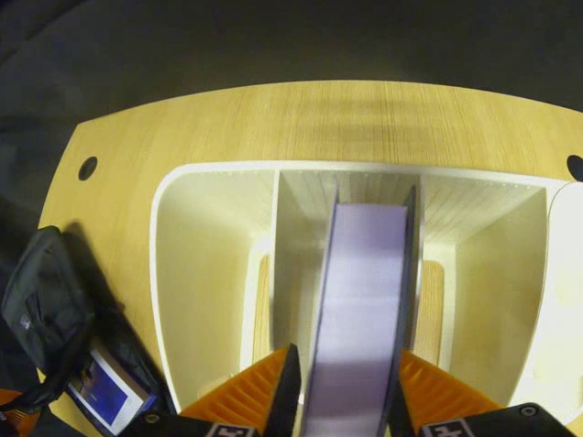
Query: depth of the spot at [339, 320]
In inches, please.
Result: 5.0 inches.
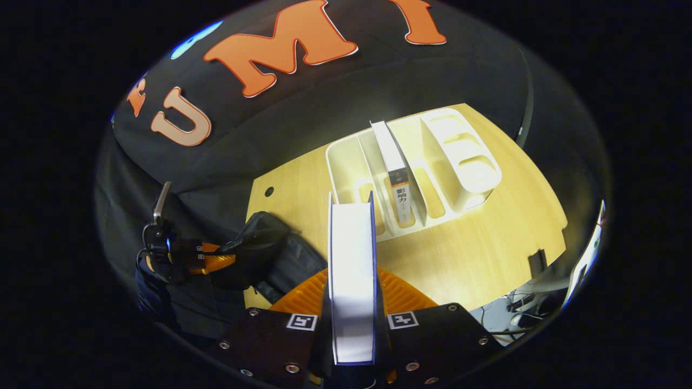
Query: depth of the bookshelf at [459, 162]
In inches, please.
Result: 11.6 inches.
